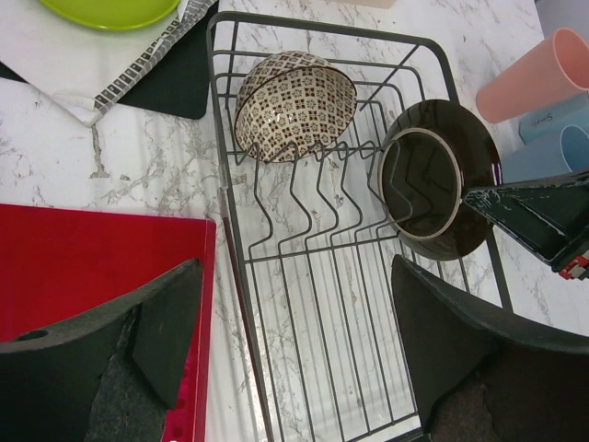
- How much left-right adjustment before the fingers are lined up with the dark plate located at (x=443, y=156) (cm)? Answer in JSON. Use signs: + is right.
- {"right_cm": 13}
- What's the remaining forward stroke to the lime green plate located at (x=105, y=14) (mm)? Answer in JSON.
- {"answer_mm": 289}
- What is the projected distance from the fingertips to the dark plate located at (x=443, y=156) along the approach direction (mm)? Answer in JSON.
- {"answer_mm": 177}
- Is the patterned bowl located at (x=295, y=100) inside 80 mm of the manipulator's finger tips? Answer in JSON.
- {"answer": false}
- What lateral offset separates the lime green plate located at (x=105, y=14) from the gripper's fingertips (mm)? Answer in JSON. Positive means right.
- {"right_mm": -183}
